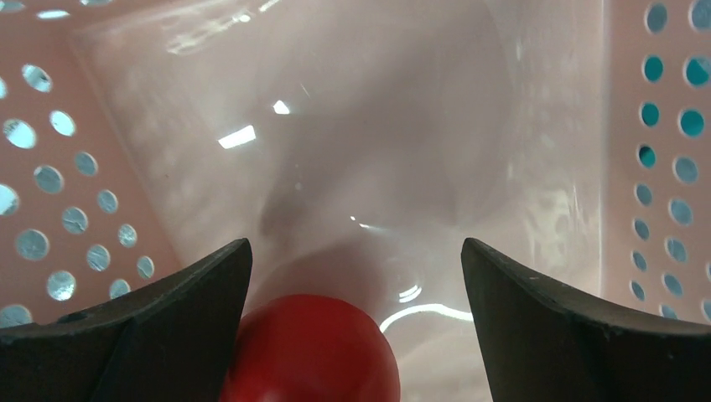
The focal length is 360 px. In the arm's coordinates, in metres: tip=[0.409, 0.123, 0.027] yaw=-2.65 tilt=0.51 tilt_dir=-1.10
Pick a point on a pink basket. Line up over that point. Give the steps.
Pink basket: at (84, 208)
Going straight down, the gripper lands at: (356, 234)
Gap right in the picture ≈ -0.091 m
Gap up in the picture ≈ 0.026 m
Picture right, in the arm's axes = (cos(yaw), sin(yaw)) = (cos(-2.65), sin(-2.65)) = (-0.882, -0.472)
Picture up, in the arm's axes = (-sin(yaw), cos(yaw)) = (0.472, -0.882)
Move = gap right × picture right + gap up × picture up = -0.091 × (-0.882, -0.472) + 0.026 × (0.472, -0.882) = (0.093, 0.020) m
New position = tip + move = (0.409, 0.123) + (0.093, 0.020) = (0.502, 0.143) m
Length of the move = √(0.093² + 0.020²) = 0.095 m
Lined up already (within 0.02 m)? 0.095 ≥ 0.02, so no
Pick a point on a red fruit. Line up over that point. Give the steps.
Red fruit: at (310, 347)
Going straight down, the gripper lands at: (356, 234)
Gap right in the picture ≈ -0.015 m
Gap up in the picture ≈ -0.020 m
Picture right, in the arm's axes = (cos(yaw), sin(yaw)) = (cos(-2.65), sin(-2.65)) = (-0.882, -0.472)
Picture up, in the arm's axes = (-sin(yaw), cos(yaw)) = (0.472, -0.882)
Move = gap right × picture right + gap up × picture up = -0.015 × (-0.882, -0.472) + (-0.020) × (0.472, -0.882) = (0.004, 0.025) m
New position = tip + move = (0.409, 0.123) + (0.004, 0.025) = (0.413, 0.148) m
Length of the move = √(0.004² + 0.025²) = 0.025 m
Lined up already (within 0.02 m)? 0.025 ≥ 0.02, so no
